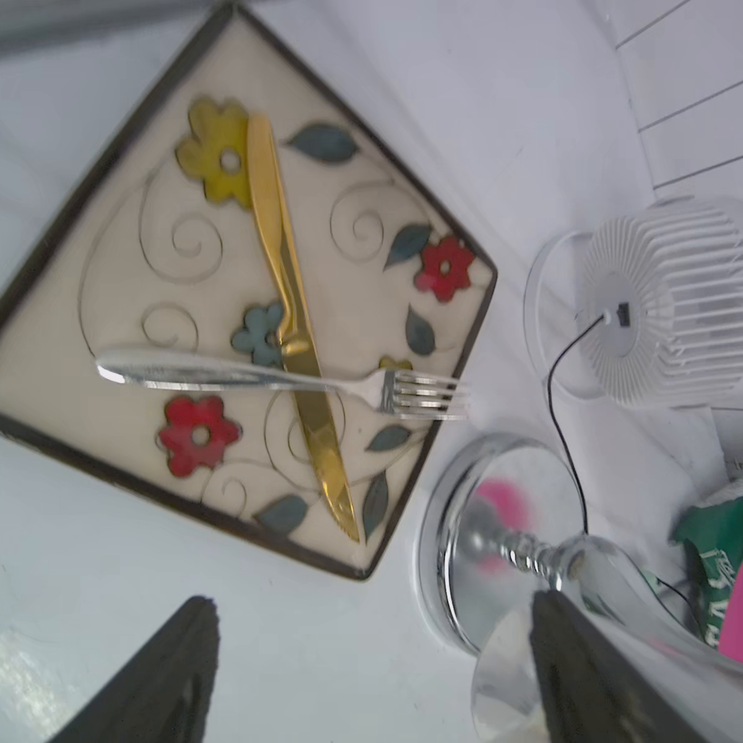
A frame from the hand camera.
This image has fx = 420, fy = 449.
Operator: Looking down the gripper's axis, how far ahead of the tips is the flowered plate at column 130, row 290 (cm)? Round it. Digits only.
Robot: 13
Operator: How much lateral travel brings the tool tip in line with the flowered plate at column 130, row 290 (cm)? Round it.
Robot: 10 to the left
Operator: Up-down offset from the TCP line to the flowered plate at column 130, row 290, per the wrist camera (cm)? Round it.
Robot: 3 up
